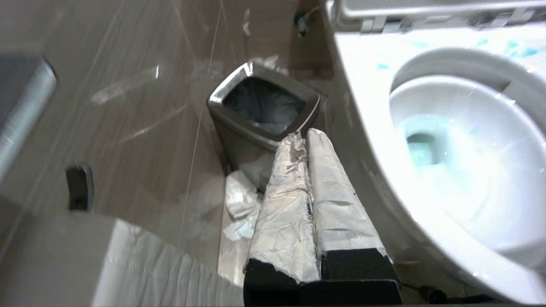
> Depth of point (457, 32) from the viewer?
54.5 centimeters
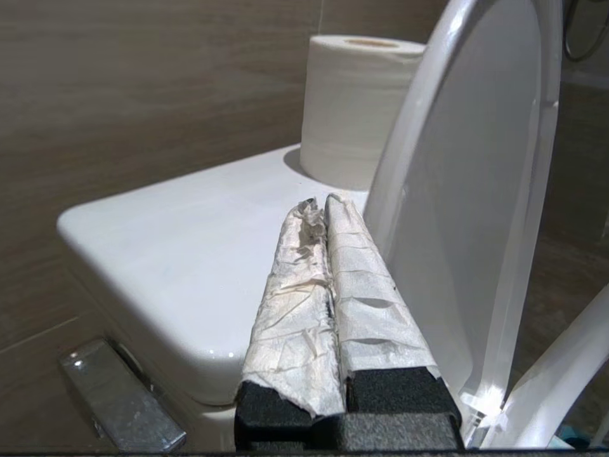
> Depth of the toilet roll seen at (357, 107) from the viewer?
29.7 centimeters
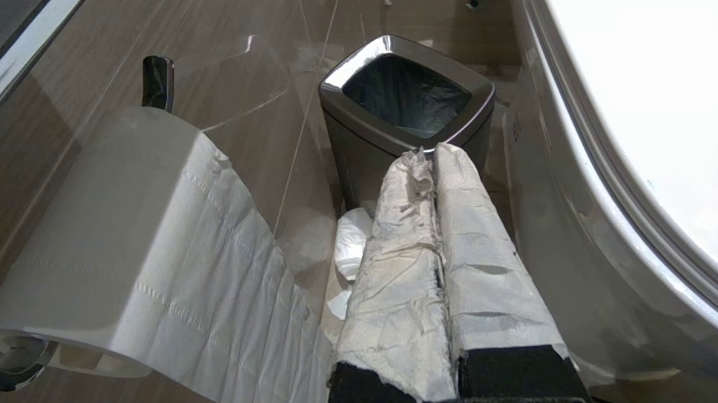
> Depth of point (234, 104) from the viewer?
46.8 centimeters
